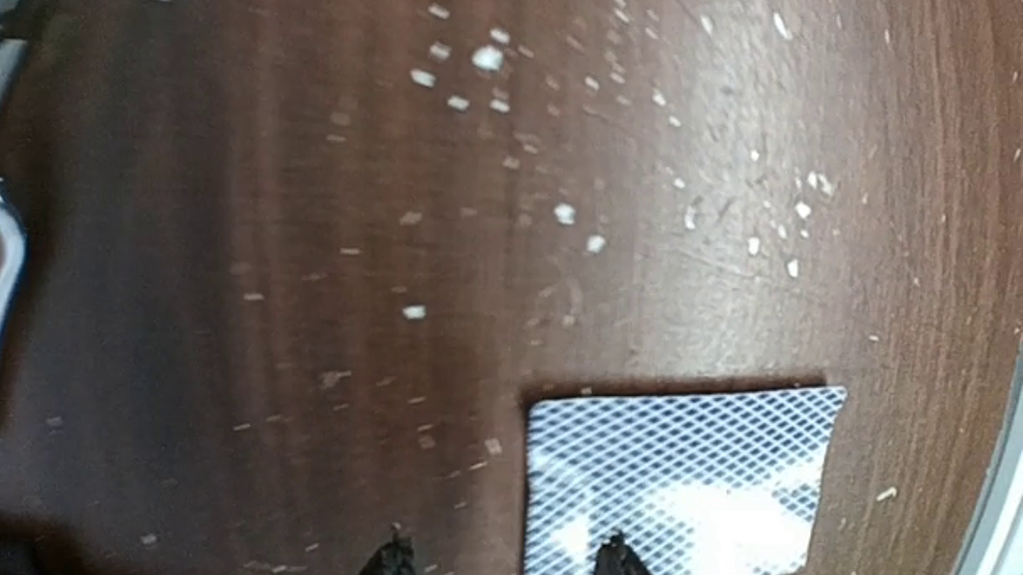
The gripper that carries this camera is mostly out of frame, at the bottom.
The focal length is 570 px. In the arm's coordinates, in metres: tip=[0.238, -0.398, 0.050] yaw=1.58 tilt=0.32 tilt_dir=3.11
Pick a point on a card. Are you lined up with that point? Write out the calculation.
Card: pixel (678, 489)
Spot straight below the gripper: (505, 465)
Offset right in the image ≈ 0.046 m
Offset up in the image ≈ -0.010 m
Image right, in the arm's axes = (cos(yaw), sin(yaw)) = (cos(1.58), sin(1.58)) = (-0.009, 1.000)
Image up, in the arm's axes = (-sin(yaw), cos(yaw)) = (-1.000, -0.009)
Move = offset right * image right + offset up * image up = 0.046 * (-0.009, 1.000) + (-0.010) * (-1.000, -0.009) = (0.010, 0.046) m
Target = tip + move = (0.238, -0.398) + (0.010, 0.046) = (0.248, -0.352) m
Length of the move = sqrt(0.010^2 + 0.046^2) = 0.047 m
Lined up (within 0.02 m)? 0.047 >= 0.02, so no
